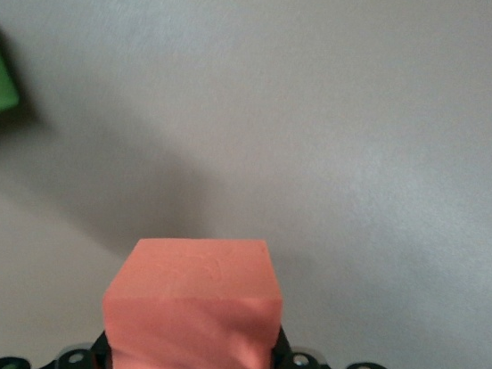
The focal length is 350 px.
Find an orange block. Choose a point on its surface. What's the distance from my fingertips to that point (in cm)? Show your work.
Where the fingertips would meet: pixel (197, 337), depth ≈ 16.4 cm
Orange block: pixel (193, 305), depth ≈ 11.5 cm
Forward = object depth - fingertip depth = 11.5 - 16.4 = -4.9 cm
Right of the fingertips ≈ 0.2 cm
Down from the fingertips ≈ -3.0 cm
Straight-line distance = √(forward² + right² + down²) = √((-4.9)² + 0.2² + (-3.0)²) = 5.7 cm
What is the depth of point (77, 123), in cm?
23.3
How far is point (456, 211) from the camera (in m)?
0.234
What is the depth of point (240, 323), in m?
0.116
